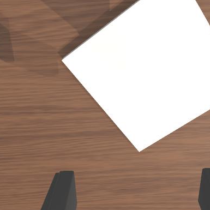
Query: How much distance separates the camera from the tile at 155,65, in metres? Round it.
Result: I'd say 0.23 m.
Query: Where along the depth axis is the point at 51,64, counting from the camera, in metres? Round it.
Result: Depth: 0.24 m.
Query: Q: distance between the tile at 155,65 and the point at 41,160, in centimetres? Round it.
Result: About 15 cm, straight-line.
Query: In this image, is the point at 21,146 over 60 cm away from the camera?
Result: Nope
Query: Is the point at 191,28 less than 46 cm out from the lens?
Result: Yep
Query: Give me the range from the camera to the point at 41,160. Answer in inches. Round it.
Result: The depth is 11 in.
